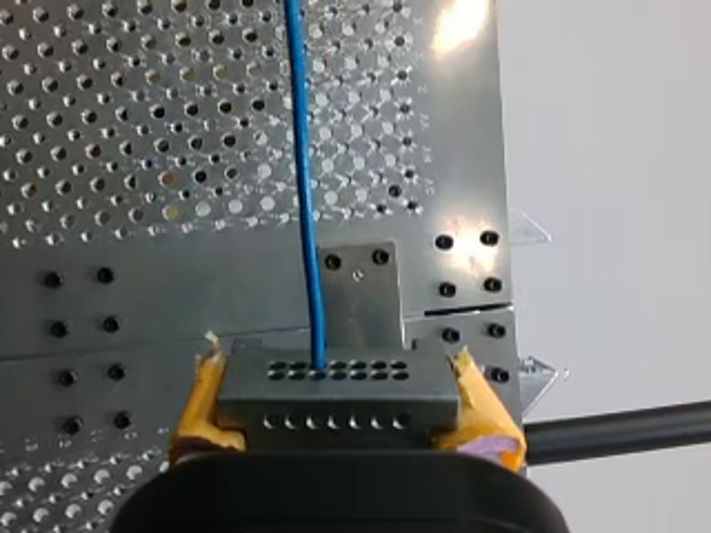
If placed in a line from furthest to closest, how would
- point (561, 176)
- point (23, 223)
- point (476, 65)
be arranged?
point (561, 176) > point (476, 65) > point (23, 223)

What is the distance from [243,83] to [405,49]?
0.102 metres

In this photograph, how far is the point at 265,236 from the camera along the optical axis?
1.357ft

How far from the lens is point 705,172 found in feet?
1.566

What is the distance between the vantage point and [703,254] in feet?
1.595

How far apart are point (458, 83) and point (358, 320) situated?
0.528 ft

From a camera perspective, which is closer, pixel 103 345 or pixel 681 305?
pixel 103 345

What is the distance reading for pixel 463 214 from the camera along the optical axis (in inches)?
16.91

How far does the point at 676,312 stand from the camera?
1.610 ft

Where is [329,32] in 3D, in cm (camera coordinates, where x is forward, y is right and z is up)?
(41.1, -1.6, 14.2)

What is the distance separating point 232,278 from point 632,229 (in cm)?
27.8

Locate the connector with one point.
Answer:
(341,378)

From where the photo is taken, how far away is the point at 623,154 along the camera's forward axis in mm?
465

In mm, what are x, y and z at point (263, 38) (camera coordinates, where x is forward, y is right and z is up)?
(406, -56, 137)

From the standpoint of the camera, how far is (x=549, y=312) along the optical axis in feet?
1.567

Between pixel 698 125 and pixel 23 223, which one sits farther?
pixel 698 125

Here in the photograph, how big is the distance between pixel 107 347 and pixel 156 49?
182 mm

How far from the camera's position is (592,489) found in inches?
20.01
